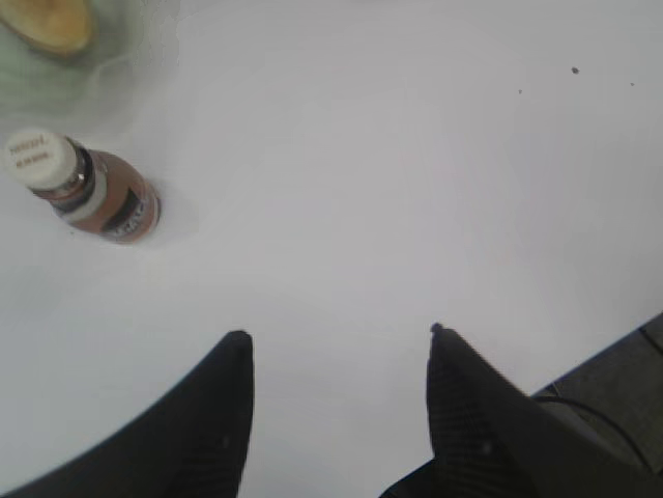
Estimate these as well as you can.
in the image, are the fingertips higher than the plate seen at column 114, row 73 No.
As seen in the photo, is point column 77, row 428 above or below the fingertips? Below.
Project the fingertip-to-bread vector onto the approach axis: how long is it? About 12.1 inches.
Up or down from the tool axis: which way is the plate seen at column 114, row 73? Up.
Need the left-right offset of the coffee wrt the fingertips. Left: 5.8 inches.
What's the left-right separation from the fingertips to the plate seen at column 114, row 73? Left: 7.5 inches.
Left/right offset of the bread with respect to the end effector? Left: 8.5 inches.
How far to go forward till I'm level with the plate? About 14.1 inches.
